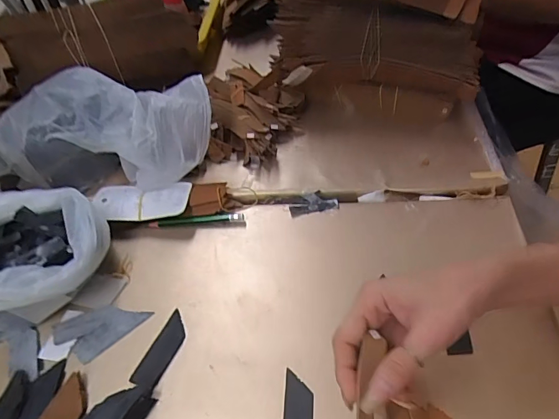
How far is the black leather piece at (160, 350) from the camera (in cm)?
35.7
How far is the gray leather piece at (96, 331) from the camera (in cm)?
37.1
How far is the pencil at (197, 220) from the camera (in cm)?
44.3
